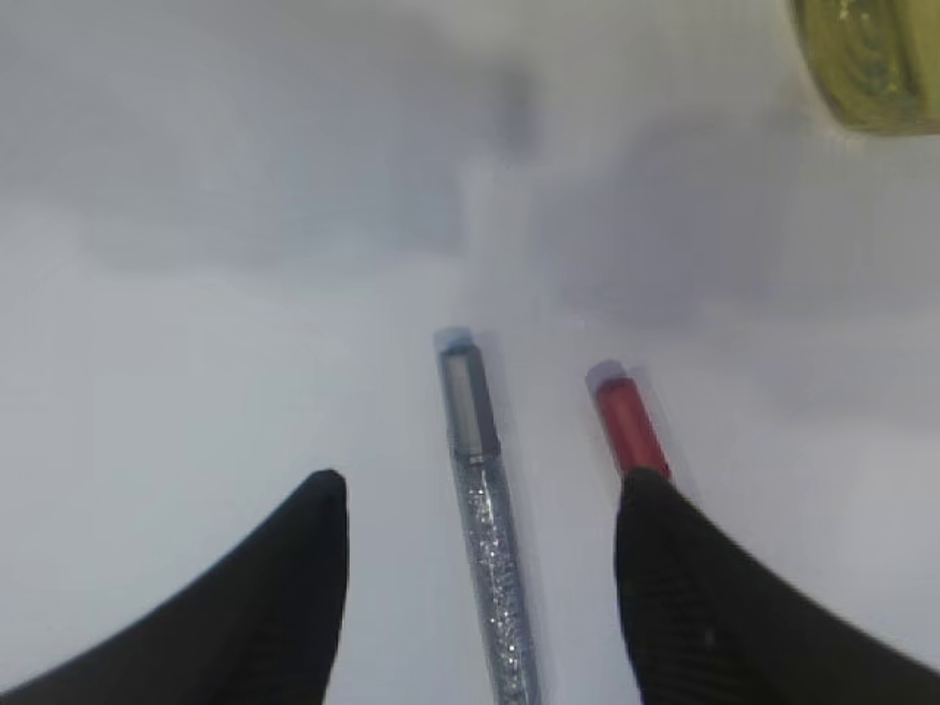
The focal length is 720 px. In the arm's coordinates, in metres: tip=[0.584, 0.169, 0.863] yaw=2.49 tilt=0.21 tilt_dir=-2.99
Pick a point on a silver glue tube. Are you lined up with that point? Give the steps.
Silver glue tube: pixel (488, 529)
Where the gripper would land: (432, 369)
Gap right in the picture: about 0.017 m
Gap up in the picture: about -0.050 m
Picture right, in the arm's axes = (cos(yaw), sin(yaw)) = (cos(2.49), sin(2.49)) = (-0.795, 0.606)
Picture up, in the arm's axes = (-sin(yaw), cos(yaw)) = (-0.606, -0.795)
Move = gap right * picture right + gap up * picture up = 0.017 * (-0.795, 0.606) + (-0.050) * (-0.606, -0.795) = (0.017, 0.050) m
Target = tip + move = (0.584, 0.169) + (0.017, 0.050) = (0.601, 0.219) m
Length of the move = sqrt(0.017^2 + 0.050^2) = 0.053 m
Lined up (within 0.02 m)? 0.053 >= 0.02, so no
